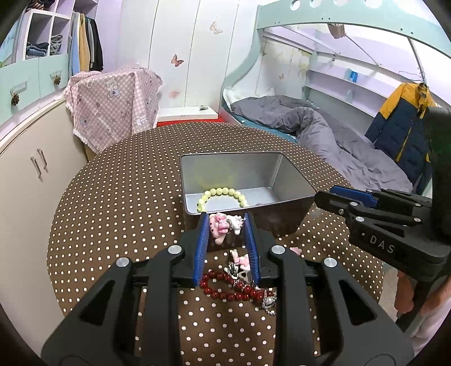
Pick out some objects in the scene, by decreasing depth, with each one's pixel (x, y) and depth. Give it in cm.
- white pillow: [230, 96]; 161.8 cm
- small blue box: [353, 77]; 122.2 cm
- gray blanket: [365, 167]; 81.0 cm
- pink checkered cloth: [106, 109]; 79.6 cm
- gray rectangular box: [278, 197]; 25.0 cm
- pale yellow bead bracelet: [237, 194]; 24.2 cm
- dark red bead bracelet: [244, 292]; 13.3 cm

